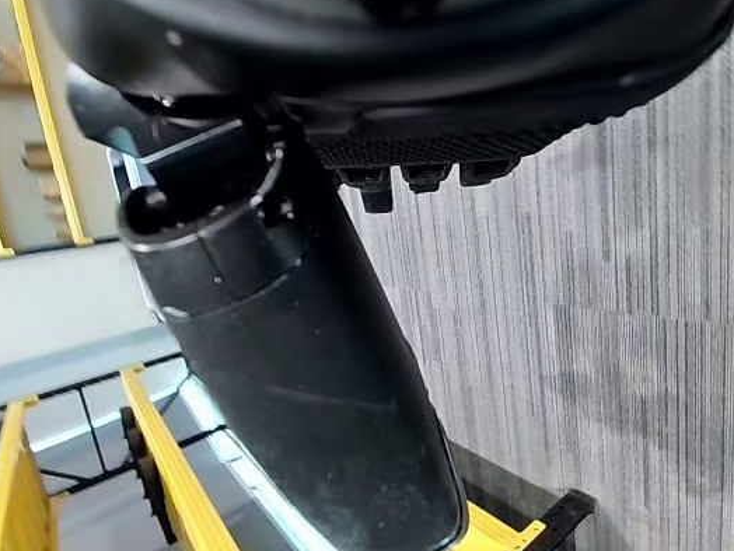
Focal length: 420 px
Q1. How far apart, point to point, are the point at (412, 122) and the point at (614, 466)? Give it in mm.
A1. 838 mm

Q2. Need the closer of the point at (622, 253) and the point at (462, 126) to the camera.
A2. the point at (462, 126)

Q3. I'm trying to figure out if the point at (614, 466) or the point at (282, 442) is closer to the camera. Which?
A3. the point at (282, 442)

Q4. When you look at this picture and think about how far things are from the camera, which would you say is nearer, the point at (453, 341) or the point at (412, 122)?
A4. the point at (412, 122)

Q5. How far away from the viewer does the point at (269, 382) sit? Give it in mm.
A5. 69 mm

